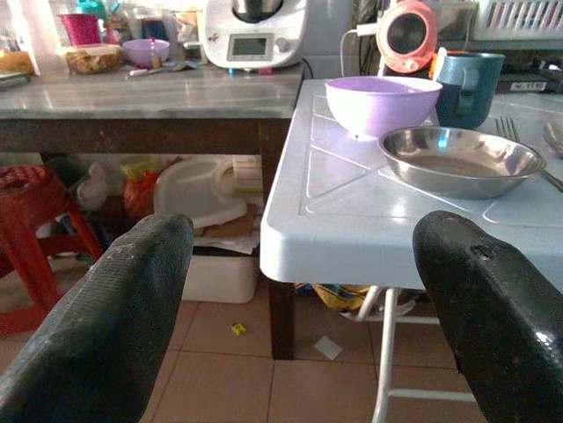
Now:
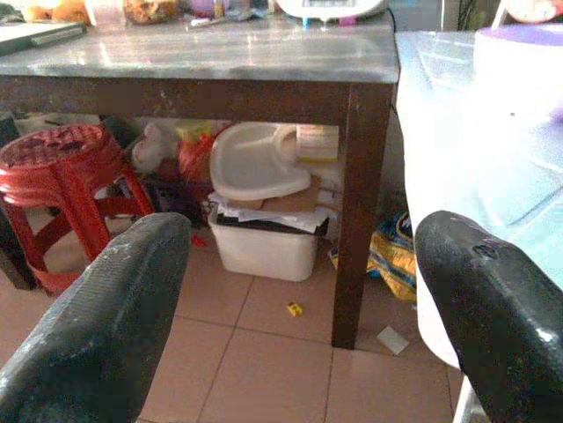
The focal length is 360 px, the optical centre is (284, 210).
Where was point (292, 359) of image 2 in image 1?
[236, 374]
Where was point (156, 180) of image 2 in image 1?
[101, 216]
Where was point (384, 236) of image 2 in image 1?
hidden
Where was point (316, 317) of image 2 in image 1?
[258, 334]
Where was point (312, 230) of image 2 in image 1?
[249, 252]
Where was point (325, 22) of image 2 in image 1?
[248, 72]
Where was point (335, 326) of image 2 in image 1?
[274, 338]
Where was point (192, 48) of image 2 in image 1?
[130, 94]
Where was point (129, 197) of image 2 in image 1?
[73, 235]
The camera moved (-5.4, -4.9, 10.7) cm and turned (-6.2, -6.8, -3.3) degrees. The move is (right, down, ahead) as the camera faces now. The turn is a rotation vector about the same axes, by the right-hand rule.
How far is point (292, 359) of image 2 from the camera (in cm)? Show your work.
In image 1: (236, 374)
Lens distortion: small
Without the rotation = (236, 374) rotated by (6.2, 6.8, 3.3) degrees = (272, 326)
Parallax in y = 326 - 359 = -33 px
Pixels from centre = 326 - 210 = 116 px
Depth = (focal length × move down - pixels from centre × move ahead) / parallax = (360 × (-4.9) - 116 × 10.7) / (-33) = (-1764 - 1241.2) / (-33) = -3005.2 / (-33) = 91.1 cm
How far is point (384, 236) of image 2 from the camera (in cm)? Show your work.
In image 1: hidden, so can't triangulate
Depth ≈ 93.1 cm
